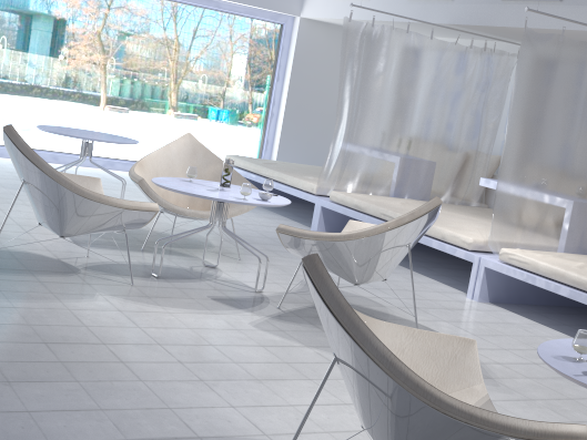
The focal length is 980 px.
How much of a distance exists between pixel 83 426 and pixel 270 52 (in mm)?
10206

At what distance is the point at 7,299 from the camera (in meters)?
4.67

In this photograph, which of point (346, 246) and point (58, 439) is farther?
point (346, 246)

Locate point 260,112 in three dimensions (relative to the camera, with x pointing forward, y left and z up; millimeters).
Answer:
(13148, 440, 1437)

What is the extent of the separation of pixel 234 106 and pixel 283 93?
1.73 metres

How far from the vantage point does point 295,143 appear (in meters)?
11.5

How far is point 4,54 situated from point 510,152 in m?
7.02

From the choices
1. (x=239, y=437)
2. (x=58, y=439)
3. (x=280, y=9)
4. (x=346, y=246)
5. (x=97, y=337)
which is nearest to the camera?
(x=58, y=439)

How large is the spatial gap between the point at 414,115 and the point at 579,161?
2.17m

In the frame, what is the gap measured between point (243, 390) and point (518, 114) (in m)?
3.38

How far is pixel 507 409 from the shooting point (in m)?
4.21

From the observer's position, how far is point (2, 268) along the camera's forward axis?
5278mm

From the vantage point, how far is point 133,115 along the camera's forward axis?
12.3 meters

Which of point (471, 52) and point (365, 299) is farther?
point (471, 52)

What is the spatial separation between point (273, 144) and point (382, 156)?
9.66 ft

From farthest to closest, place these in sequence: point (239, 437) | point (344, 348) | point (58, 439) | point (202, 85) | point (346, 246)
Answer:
point (202, 85)
point (346, 246)
point (239, 437)
point (58, 439)
point (344, 348)

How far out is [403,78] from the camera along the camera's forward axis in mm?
8644

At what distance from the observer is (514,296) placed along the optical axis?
6.72 metres

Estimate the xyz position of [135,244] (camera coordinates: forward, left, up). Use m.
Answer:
(6.59, 1.04, -0.16)

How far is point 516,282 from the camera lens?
6697 millimetres

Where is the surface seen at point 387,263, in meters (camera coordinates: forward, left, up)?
(5.35, -0.52, -0.24)

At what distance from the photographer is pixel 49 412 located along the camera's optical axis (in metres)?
3.33

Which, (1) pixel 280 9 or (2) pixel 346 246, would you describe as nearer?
(2) pixel 346 246
